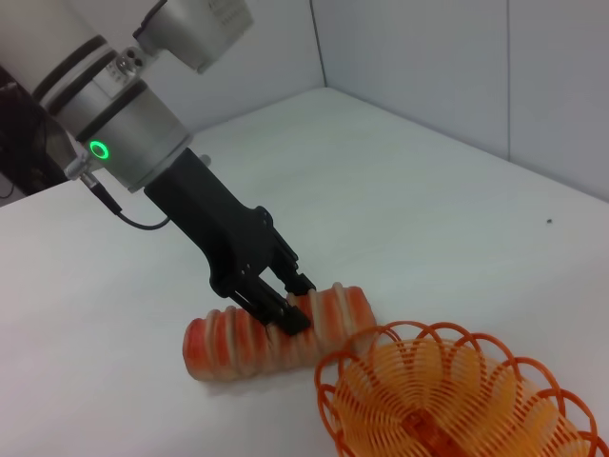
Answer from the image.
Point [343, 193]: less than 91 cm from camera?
Yes
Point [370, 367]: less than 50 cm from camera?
Yes
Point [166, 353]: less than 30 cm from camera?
No
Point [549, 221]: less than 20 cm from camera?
No
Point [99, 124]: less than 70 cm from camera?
Yes
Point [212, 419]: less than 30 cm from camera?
No
